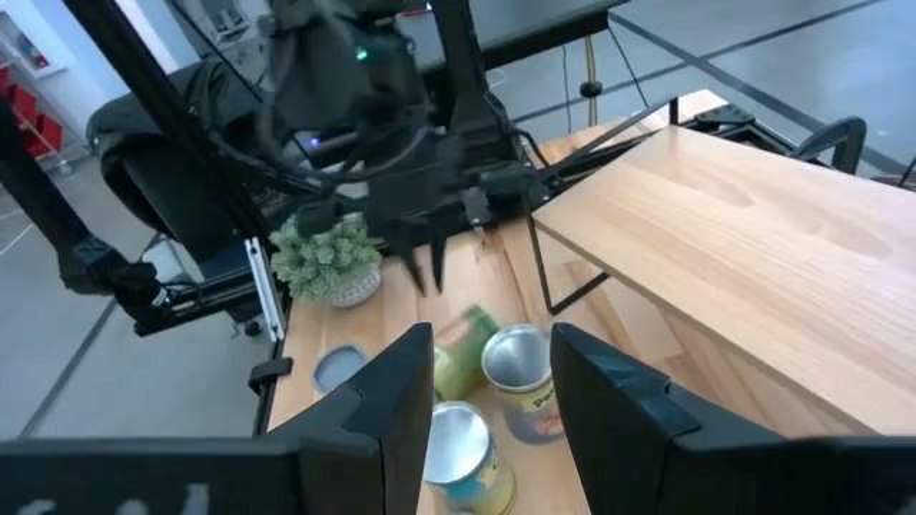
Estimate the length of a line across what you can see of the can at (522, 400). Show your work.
Physical span ≈ 11.3 cm
Opposite edges: (511, 327), (529, 443)
Apparent span = sqrt((529 - 511)^2 + (443 - 327)^2) = 117 px
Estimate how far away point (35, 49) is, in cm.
414.0
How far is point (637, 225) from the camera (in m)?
0.41
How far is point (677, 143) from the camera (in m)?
0.48
